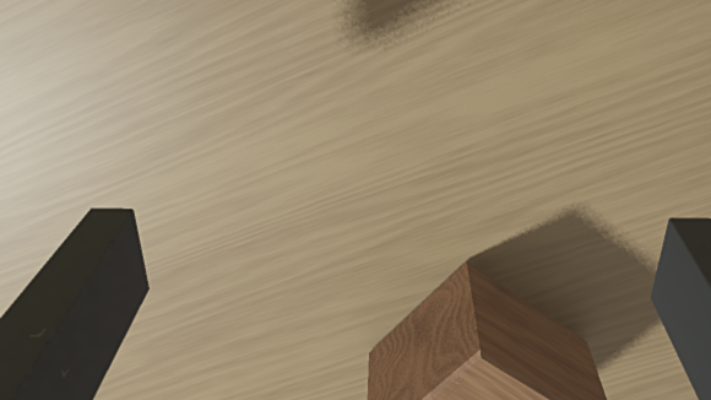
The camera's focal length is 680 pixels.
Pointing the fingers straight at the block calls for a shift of 1 inch right and 2 inches down.
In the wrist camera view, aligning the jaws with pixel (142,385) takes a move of 3 inches left and 4 inches down.
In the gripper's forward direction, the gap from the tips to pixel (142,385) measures 2 inches.
